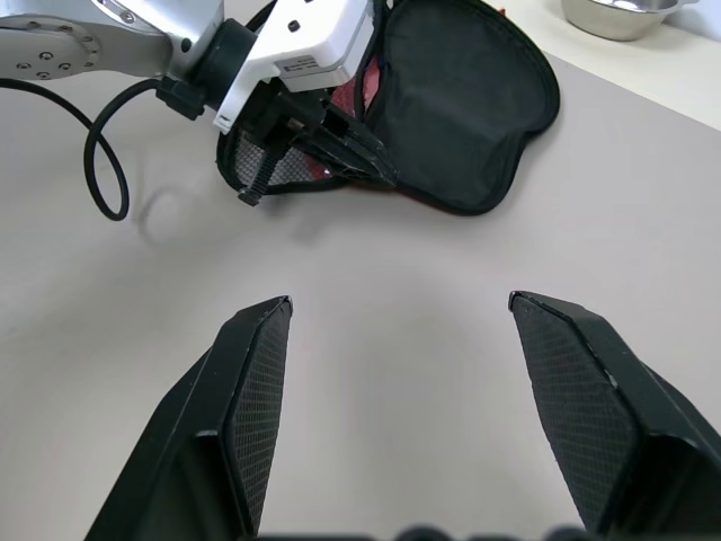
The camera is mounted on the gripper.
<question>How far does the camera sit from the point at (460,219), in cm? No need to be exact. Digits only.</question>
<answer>32</answer>
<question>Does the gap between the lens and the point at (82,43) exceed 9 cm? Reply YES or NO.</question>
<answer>YES</answer>
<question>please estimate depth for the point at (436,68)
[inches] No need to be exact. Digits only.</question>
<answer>15</answer>
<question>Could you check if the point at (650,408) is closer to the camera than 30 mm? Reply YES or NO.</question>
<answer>NO</answer>
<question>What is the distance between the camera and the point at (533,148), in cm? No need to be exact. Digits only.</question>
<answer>38</answer>
